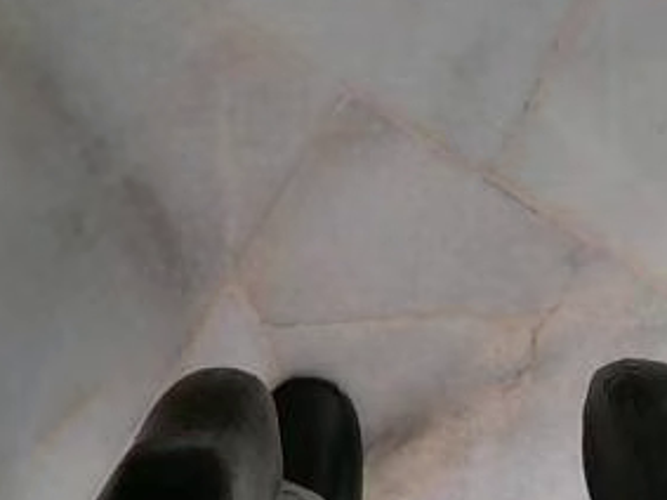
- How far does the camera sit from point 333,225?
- 25.5 inches
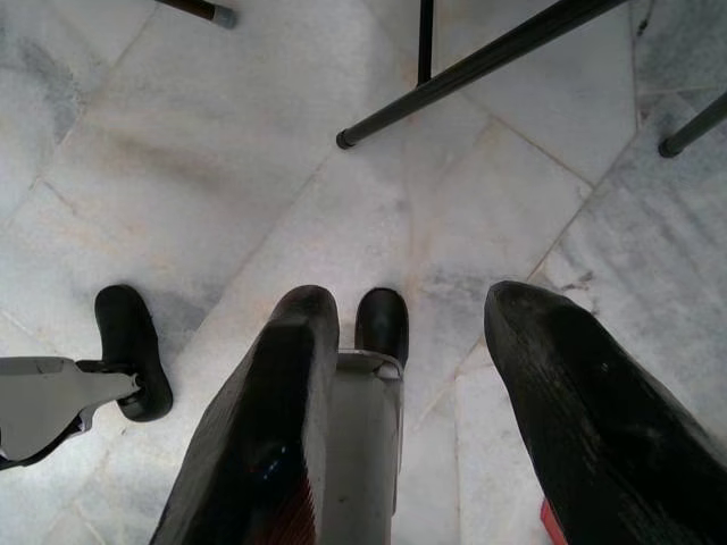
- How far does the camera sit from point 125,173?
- 25.9 inches
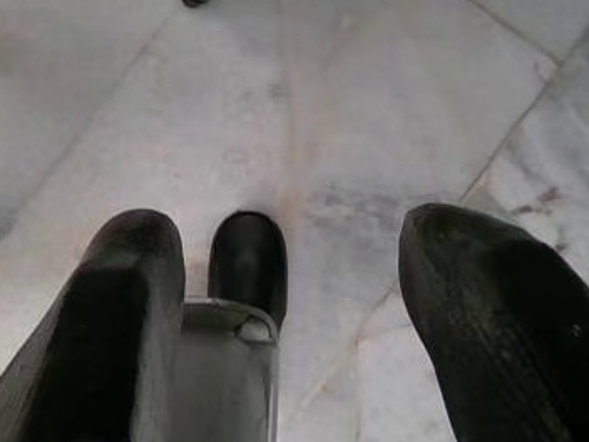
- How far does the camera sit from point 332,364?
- 25.9 inches
